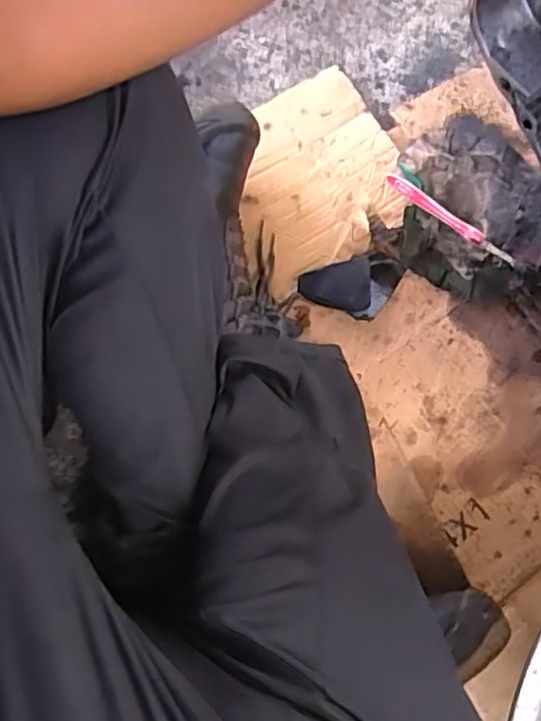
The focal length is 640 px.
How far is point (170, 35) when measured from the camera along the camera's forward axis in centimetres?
38.0

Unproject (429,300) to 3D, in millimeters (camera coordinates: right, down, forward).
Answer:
(155, -56, 600)

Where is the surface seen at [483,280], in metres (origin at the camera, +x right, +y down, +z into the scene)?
(0.204, -0.075, 0.590)

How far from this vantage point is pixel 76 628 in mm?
360

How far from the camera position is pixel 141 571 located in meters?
0.488

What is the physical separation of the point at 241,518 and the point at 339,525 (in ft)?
0.211

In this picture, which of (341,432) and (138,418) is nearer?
(138,418)

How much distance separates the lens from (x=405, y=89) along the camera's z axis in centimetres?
66.7

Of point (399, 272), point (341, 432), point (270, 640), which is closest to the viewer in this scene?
point (270, 640)

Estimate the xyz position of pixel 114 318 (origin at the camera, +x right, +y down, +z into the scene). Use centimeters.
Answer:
(-9.7, -2.7, 43.9)

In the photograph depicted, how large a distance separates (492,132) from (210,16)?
360mm

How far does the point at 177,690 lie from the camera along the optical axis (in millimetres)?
346

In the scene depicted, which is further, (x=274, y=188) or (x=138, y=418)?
(x=274, y=188)

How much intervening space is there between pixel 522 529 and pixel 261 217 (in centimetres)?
37.9

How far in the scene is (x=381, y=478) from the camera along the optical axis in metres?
0.550

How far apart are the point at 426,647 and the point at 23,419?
277mm

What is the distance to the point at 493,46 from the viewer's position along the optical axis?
1.798ft

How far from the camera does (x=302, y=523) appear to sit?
41.8 centimetres

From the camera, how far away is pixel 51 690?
352 mm

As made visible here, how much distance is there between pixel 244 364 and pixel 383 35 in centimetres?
41.6

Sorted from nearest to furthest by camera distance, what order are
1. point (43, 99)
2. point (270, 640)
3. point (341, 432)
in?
point (270, 640)
point (43, 99)
point (341, 432)

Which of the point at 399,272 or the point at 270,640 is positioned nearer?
the point at 270,640

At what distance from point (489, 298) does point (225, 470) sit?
0.994ft
